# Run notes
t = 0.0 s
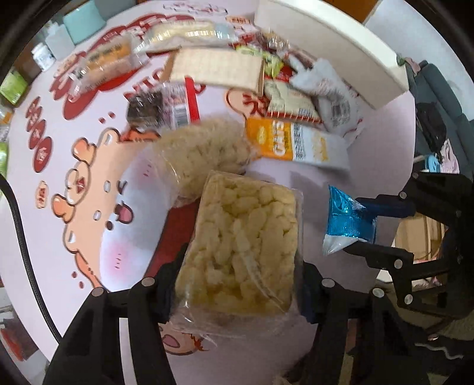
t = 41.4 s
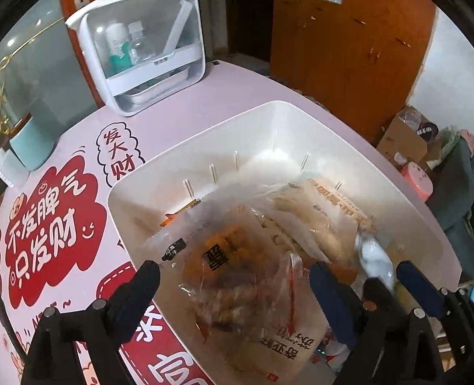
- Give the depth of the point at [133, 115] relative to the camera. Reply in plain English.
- The depth of the point at [133, 115] is 396 mm.
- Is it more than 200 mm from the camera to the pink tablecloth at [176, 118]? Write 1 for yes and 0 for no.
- 1
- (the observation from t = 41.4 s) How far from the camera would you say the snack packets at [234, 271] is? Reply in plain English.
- In camera coordinates, the snack packets at [234, 271] have a depth of 152 mm.
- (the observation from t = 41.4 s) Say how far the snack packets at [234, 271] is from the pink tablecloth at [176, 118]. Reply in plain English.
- The straight-line distance between the snack packets at [234, 271] and the pink tablecloth at [176, 118] is 333 mm.
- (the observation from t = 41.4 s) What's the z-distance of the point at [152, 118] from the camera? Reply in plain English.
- The distance between the camera and the point at [152, 118] comes out to 382 mm.
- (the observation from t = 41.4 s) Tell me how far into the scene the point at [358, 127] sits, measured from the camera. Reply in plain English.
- In camera coordinates, the point at [358, 127] has a depth of 1495 mm.
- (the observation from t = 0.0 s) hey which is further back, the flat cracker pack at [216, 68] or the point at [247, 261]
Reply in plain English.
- In terms of distance to the camera, between the flat cracker pack at [216, 68] and the point at [247, 261] the larger belongs to the flat cracker pack at [216, 68].
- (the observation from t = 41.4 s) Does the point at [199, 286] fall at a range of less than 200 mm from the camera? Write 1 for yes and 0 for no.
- 1
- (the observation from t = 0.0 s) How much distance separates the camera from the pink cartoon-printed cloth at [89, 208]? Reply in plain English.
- The distance between the camera and the pink cartoon-printed cloth at [89, 208] comes out to 151 mm.
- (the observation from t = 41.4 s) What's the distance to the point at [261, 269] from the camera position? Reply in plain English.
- In camera coordinates, the point at [261, 269] has a depth of 156 mm.
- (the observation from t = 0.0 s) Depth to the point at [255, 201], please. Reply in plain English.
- The point at [255, 201] appears at a camera distance of 93 mm.
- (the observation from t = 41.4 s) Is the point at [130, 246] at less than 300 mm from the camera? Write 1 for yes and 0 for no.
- 1
